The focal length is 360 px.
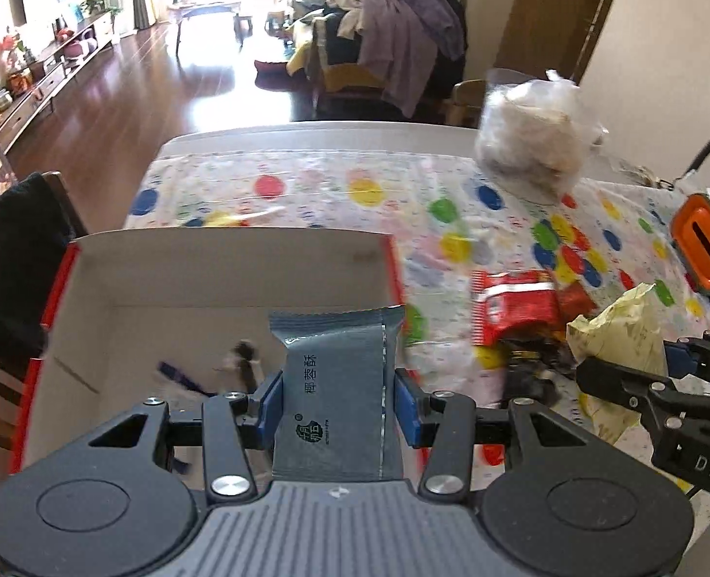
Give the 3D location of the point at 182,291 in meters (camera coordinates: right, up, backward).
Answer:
(-0.166, -0.003, -0.325)

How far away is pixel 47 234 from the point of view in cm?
43.3

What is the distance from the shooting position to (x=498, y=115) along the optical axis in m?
0.48

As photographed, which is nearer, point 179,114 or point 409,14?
point 409,14

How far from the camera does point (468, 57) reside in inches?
72.04

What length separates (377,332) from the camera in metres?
0.15

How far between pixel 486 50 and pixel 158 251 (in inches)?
91.19

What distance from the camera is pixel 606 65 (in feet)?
2.88

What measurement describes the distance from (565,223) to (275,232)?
0.47m

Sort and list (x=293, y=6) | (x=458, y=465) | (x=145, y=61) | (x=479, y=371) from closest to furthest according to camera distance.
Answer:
(x=458, y=465) < (x=479, y=371) < (x=293, y=6) < (x=145, y=61)

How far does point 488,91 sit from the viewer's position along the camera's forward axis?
48.2cm

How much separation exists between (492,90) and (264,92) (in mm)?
2123

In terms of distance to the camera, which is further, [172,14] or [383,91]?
[172,14]

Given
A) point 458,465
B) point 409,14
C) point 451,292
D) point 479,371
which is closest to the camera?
point 458,465

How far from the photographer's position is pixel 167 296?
1.072ft

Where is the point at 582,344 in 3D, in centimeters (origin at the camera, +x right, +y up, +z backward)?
(11.5, -2.8, -15.6)

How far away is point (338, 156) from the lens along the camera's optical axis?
0.52 m

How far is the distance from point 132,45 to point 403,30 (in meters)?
3.23

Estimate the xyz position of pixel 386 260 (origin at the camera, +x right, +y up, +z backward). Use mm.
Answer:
(25, 22, -283)

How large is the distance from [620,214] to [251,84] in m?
2.41

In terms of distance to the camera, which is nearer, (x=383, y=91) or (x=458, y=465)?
(x=458, y=465)

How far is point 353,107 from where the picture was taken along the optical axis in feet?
6.26

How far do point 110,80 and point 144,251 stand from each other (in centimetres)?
325.5
